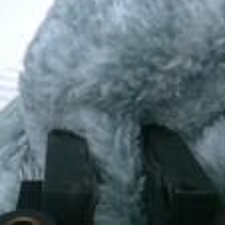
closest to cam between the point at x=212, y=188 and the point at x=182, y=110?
The point at x=212, y=188
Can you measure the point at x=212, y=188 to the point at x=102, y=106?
About 3 centimetres
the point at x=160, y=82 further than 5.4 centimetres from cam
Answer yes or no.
Yes
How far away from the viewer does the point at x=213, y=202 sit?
About 7 centimetres
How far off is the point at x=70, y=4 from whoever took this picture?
About 9 centimetres
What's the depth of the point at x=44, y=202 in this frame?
About 7 centimetres
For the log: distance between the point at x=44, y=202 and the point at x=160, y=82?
About 3 centimetres
